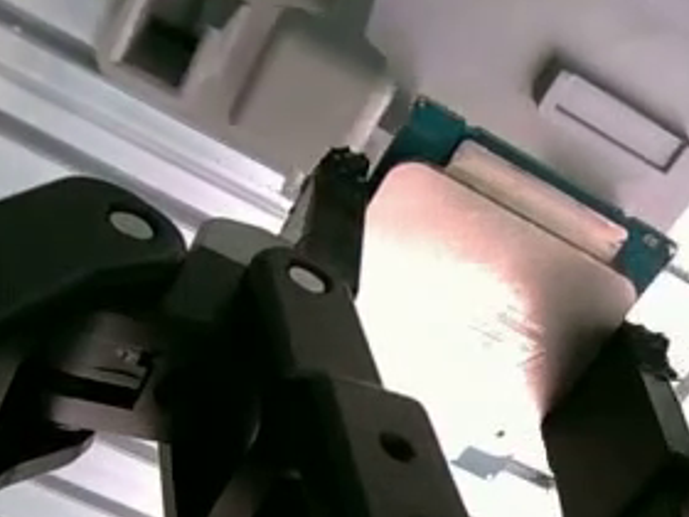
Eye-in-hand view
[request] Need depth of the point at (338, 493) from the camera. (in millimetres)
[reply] 78
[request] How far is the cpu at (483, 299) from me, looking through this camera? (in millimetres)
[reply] 144
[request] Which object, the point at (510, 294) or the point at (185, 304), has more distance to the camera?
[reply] point at (510, 294)
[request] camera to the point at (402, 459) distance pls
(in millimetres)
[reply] 85
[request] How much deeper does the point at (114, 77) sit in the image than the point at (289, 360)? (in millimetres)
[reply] 237
